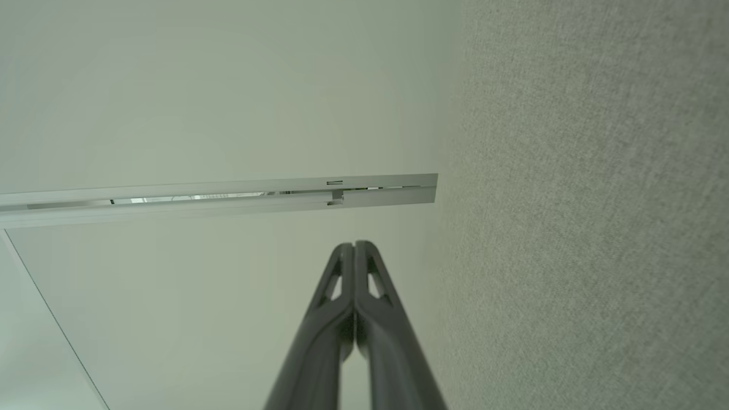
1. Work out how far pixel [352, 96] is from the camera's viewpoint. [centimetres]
71.8 cm
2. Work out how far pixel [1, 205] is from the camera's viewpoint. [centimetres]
71.4 cm
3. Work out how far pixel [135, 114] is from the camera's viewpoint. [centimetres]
68.6 cm
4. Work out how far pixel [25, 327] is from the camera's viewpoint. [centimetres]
83.5 cm
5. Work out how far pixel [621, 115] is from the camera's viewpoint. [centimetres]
16.4 cm
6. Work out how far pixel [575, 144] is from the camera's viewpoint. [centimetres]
19.3 cm
